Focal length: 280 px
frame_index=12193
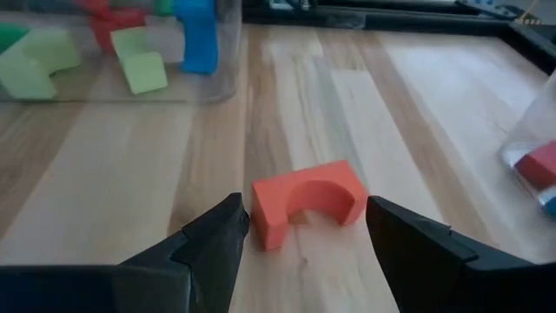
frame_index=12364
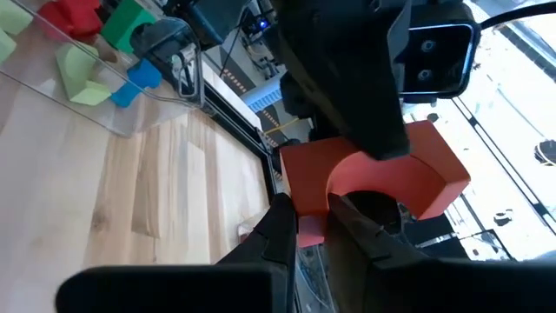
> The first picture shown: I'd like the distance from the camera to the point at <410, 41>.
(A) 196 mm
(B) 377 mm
B
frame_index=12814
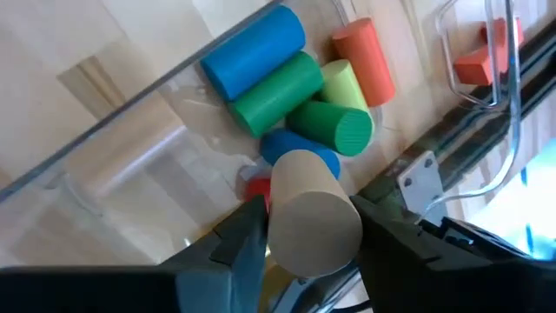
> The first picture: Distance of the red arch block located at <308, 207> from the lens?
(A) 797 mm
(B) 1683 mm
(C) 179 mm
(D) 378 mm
C
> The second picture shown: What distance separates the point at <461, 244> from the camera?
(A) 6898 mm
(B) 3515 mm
B
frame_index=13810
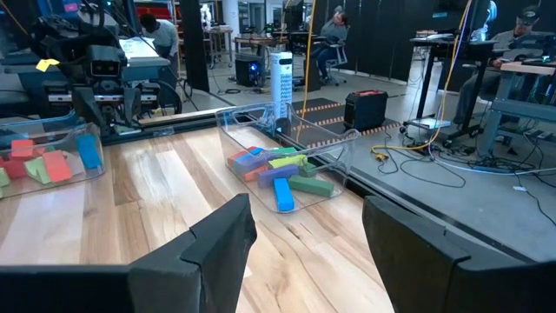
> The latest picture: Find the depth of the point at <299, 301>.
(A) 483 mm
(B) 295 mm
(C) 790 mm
B
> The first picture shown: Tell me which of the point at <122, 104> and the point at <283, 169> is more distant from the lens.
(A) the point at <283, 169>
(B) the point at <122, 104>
B
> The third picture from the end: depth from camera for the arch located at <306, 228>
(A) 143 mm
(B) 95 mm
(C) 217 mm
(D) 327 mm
B
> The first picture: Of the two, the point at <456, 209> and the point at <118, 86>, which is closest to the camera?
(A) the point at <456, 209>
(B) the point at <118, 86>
A
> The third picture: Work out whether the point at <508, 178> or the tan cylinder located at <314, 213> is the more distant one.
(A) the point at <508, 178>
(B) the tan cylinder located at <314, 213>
A
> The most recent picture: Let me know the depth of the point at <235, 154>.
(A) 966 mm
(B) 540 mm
B
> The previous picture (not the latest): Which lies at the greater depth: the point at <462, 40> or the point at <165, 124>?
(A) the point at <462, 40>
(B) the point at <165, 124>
A
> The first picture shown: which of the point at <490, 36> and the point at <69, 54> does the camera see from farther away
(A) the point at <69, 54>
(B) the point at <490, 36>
B
